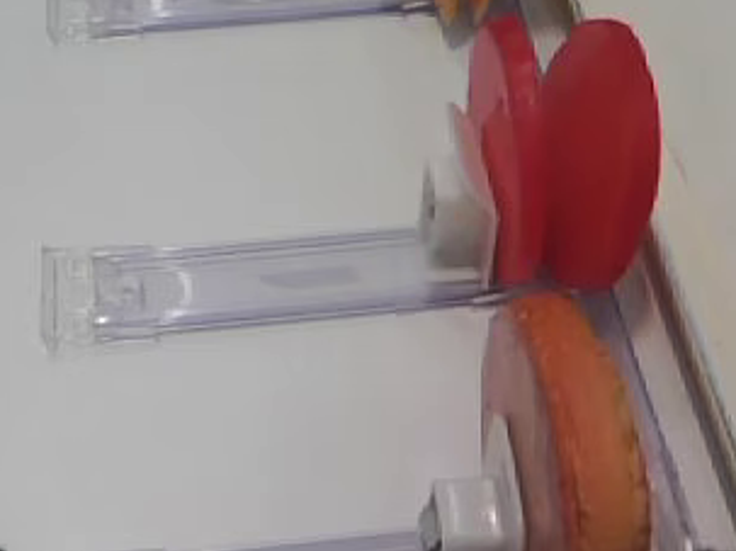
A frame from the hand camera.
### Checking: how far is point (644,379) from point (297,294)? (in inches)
4.6 in.

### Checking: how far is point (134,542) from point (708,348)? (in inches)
7.4 in.

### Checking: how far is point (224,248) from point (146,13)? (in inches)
5.2 in.

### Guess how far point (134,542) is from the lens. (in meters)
0.349 m.

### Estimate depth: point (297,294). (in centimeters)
40.3 cm.

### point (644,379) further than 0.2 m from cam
Yes.

